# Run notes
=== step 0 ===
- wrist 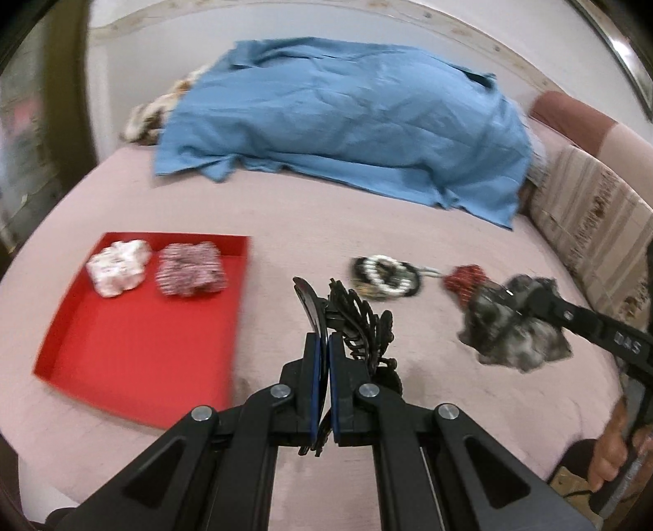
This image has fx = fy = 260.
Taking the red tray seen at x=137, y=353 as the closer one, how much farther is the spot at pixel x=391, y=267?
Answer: 15.5 cm
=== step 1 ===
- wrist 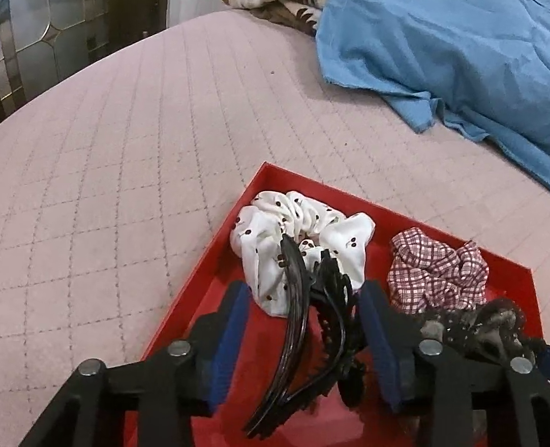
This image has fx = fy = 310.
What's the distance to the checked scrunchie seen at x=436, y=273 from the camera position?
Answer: 18.3 cm
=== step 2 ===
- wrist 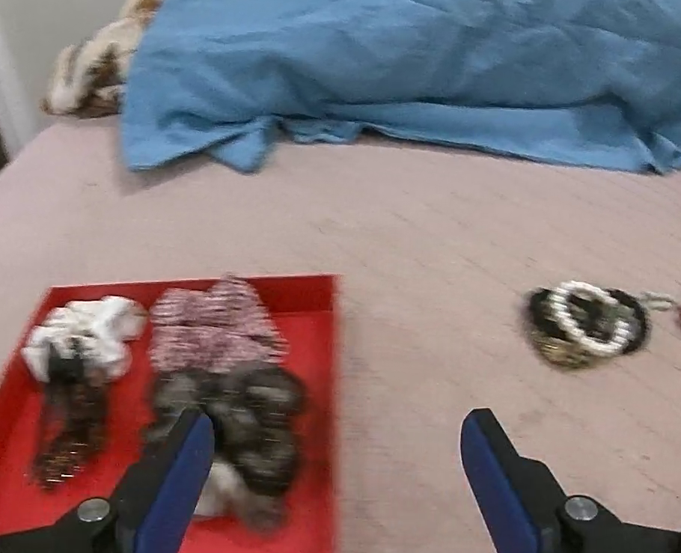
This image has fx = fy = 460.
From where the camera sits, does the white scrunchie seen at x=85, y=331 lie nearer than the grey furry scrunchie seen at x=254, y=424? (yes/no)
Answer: no
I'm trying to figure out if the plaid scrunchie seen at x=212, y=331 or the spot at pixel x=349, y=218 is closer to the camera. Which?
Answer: the plaid scrunchie seen at x=212, y=331
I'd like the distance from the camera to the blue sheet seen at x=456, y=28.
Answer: 46.9 cm
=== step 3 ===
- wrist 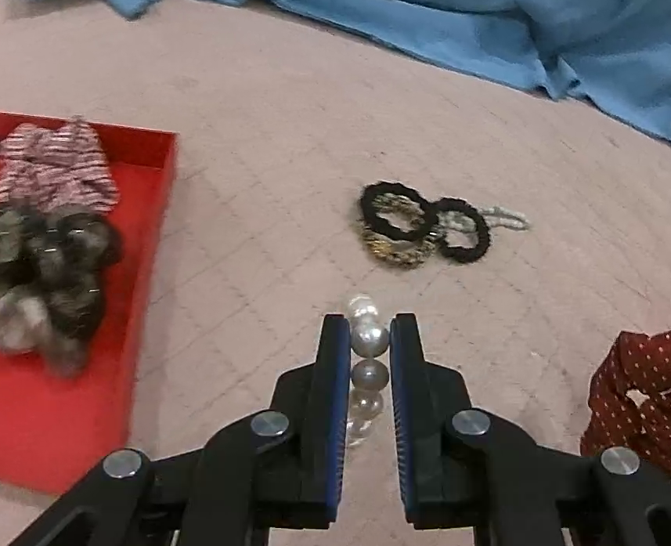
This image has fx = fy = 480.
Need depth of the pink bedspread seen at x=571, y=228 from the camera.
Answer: 40.2 cm
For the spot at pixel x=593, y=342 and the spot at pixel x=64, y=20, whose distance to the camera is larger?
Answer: the spot at pixel x=64, y=20
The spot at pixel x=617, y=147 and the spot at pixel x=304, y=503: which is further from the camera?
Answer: the spot at pixel x=617, y=147
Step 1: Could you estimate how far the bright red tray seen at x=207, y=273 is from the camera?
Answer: 17.2 cm
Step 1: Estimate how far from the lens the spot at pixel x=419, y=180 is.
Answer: 29.8 cm
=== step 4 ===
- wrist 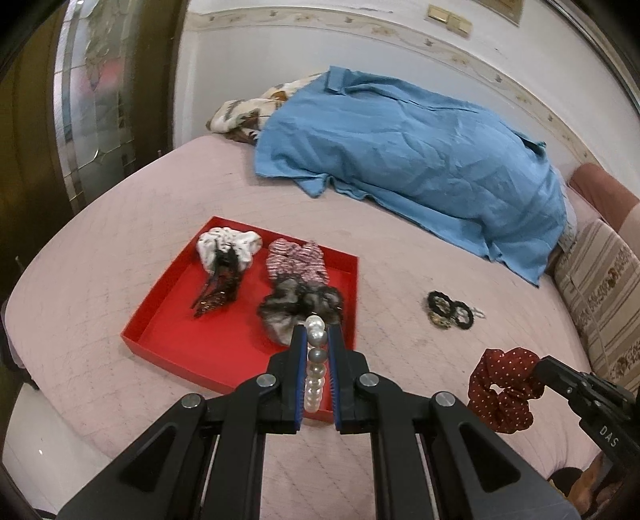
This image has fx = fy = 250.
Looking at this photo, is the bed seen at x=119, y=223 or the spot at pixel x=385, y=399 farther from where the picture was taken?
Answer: the bed seen at x=119, y=223
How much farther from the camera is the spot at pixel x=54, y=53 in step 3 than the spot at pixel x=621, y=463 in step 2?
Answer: 14.4 cm
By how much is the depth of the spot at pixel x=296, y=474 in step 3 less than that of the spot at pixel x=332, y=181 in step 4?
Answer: 52.4 cm
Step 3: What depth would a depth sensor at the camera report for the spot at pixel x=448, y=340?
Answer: 31.0 cm
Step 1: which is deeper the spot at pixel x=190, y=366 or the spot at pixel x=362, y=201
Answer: the spot at pixel x=362, y=201
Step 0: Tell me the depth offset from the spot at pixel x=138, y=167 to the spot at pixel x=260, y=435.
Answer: -41.1 cm
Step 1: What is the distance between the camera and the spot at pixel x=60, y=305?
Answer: 15.8 cm
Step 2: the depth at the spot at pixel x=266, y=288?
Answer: 31.7 cm
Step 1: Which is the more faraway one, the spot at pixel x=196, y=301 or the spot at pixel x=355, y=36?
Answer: the spot at pixel x=355, y=36
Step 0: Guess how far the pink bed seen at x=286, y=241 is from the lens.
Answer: 37.1 cm
